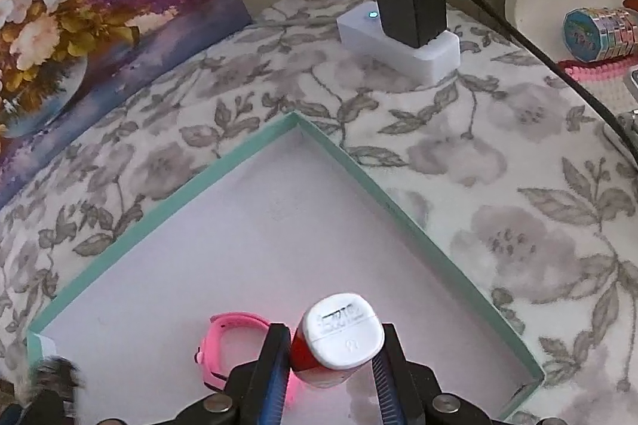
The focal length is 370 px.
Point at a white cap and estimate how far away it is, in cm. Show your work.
Pixel: (341, 327)
Endpoints: (326, 297), (360, 365)
Apparent size = sqrt((360 - 326)**2 + (365 - 297)**2) = 76 px
True size ~ 2.0 cm
Distance from the camera = focal length * true size / apparent size = 370 * 2.0 / 76 = 9.7 cm
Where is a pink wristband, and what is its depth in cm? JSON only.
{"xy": [208, 354], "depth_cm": 19.7}
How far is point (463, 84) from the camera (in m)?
0.268
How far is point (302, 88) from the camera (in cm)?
30.8
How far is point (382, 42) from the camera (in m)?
0.278
